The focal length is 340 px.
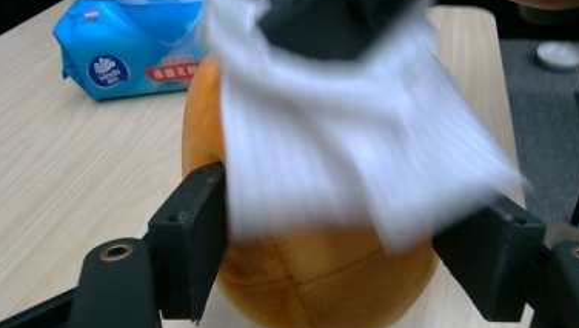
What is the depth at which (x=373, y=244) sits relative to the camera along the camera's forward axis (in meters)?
0.084

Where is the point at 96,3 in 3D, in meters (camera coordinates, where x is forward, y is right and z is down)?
(0.280, -0.161, -0.134)

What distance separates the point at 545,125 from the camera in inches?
43.14

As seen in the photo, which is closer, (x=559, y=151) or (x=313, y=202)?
(x=313, y=202)

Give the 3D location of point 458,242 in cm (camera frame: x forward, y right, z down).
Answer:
(8.5, 4.3, 2.0)

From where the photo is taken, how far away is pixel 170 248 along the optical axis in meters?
0.068

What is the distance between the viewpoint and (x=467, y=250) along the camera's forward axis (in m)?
0.081

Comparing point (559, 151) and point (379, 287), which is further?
point (559, 151)

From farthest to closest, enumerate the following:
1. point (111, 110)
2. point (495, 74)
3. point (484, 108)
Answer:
point (111, 110), point (495, 74), point (484, 108)

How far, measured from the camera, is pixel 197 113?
95 mm

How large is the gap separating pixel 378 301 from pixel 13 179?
289mm

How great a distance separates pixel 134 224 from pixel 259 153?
0.570 feet

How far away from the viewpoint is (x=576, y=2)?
12.2cm

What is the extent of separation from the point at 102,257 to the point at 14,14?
5.205ft

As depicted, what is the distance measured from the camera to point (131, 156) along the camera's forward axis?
26.3cm

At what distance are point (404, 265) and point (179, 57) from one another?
259 millimetres

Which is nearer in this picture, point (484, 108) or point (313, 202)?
point (313, 202)

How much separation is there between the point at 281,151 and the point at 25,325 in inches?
2.23

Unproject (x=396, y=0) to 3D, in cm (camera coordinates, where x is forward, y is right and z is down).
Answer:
(7.1, 2.3, -3.5)

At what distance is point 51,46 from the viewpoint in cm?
40.9

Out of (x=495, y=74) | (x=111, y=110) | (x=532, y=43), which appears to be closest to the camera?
(x=495, y=74)

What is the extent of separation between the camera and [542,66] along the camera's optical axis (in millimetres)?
1295
